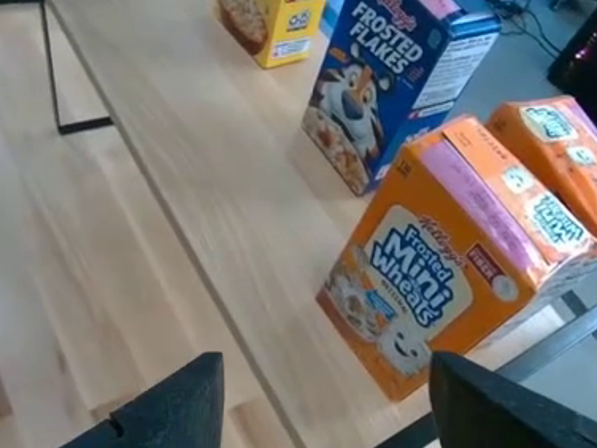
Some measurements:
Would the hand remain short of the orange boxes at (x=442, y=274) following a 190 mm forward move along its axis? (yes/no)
no
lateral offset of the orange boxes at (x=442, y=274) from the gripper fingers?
right by 47 mm
